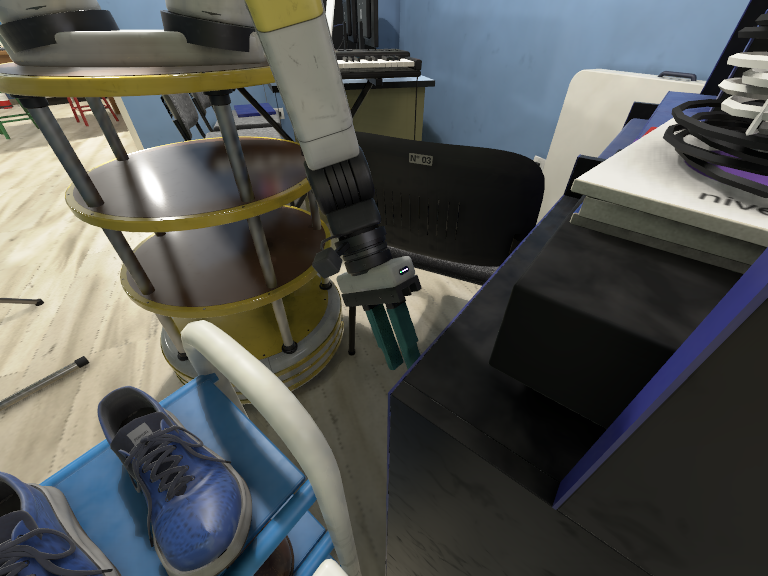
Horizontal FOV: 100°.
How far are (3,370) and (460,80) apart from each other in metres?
2.75

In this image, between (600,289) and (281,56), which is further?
(281,56)

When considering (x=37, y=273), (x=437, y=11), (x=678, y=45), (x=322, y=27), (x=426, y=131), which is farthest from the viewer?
(x=426, y=131)

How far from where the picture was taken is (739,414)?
101 millimetres

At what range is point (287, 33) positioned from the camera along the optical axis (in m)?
0.28

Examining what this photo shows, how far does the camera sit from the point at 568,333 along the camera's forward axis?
0.581 ft

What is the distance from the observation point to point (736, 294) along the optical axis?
9.5 centimetres

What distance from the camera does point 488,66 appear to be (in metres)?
1.94

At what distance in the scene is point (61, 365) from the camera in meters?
1.17

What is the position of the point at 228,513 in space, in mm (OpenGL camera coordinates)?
(-139, -201, -289)

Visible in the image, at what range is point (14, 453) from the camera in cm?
92.8

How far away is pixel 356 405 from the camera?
1.04m

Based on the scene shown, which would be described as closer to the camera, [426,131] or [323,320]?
[323,320]

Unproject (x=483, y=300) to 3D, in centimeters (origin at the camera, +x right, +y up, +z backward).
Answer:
(10.0, -1.3, -32.5)

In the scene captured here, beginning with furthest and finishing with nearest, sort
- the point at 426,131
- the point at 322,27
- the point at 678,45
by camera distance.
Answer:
1. the point at 426,131
2. the point at 678,45
3. the point at 322,27

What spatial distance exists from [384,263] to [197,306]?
1.850ft

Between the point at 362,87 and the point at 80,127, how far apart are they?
170.89 inches

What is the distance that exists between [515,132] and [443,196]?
5.190 feet

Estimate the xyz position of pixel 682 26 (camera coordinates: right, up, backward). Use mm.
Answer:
(1022, 896, -1107)

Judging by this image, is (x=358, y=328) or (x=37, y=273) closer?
(x=358, y=328)

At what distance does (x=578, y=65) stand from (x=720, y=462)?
187.6 centimetres

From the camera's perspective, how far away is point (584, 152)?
141.1 centimetres

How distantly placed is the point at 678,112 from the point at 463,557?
42.5 cm
